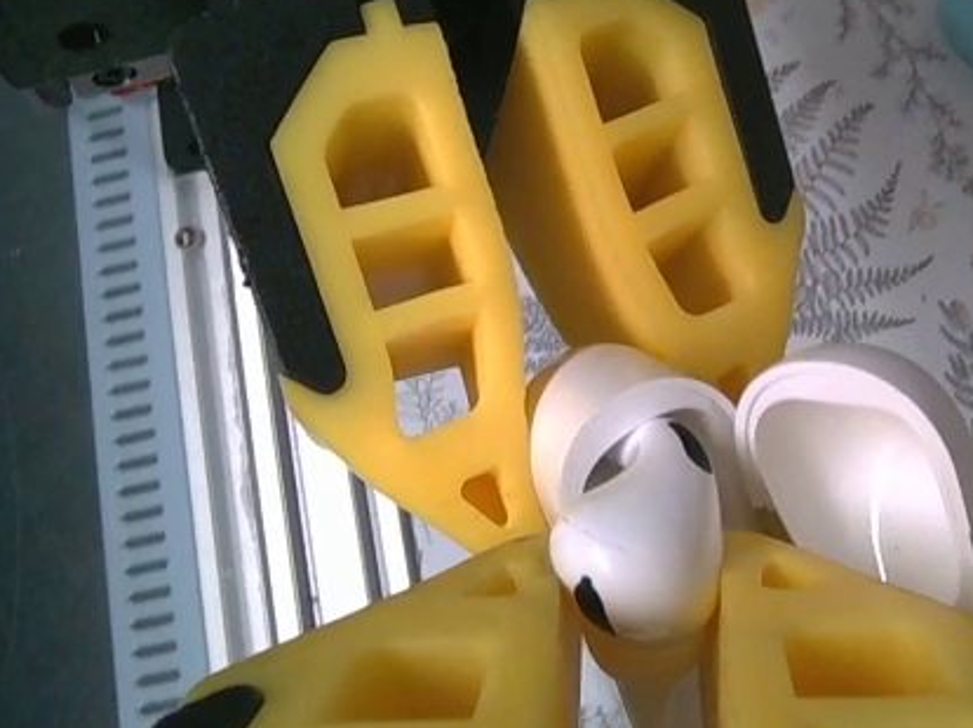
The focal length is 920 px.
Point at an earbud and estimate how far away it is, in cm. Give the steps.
Location: (635, 546)
Edge pixels: (636, 428), (636, 639)
Span in the image = 639 − 428 = 211 px
Actual span ≈ 1.9 cm
Distance from the camera = focal length × actual span ÷ span in the image = 920 × 1.9 ÷ 211 = 8.3 cm
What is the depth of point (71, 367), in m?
0.407
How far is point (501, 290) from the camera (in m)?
0.097
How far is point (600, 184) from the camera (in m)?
0.101
